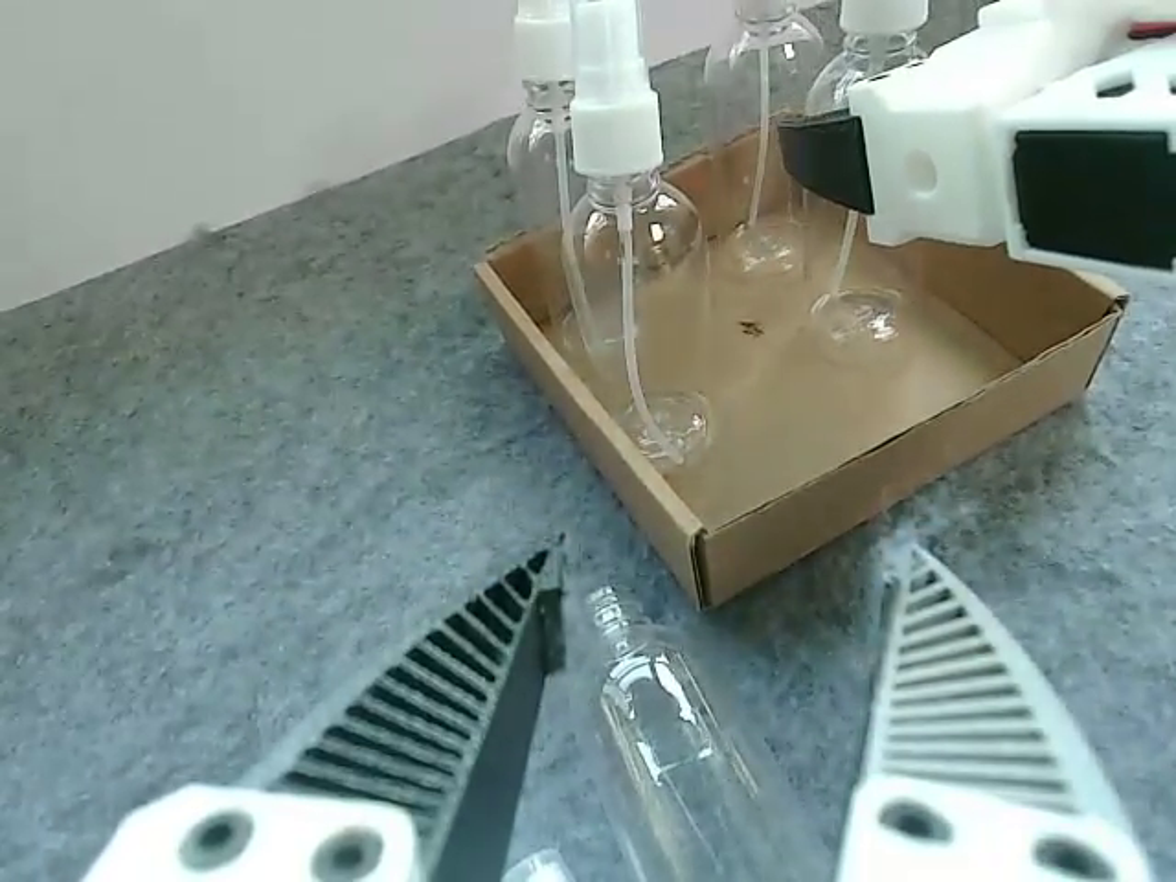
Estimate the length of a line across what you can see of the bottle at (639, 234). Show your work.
True size ≈ 3.8 cm
Edge pixels: (566, 236), (702, 233)
Size in the image = √((702 − 566)² + (236 − 233)²) = 136 px
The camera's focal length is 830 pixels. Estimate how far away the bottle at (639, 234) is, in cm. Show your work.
Distance = focal length × true size / size in the image = 830 × 3.8 / 136 = 23.2 cm
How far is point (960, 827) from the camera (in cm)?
7.2
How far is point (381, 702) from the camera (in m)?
0.095
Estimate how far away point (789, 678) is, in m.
0.229
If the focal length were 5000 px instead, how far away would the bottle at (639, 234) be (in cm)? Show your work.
Distance = focal length × true size / size in the image = 5000 × 3.8 / 136 = 139.7 cm
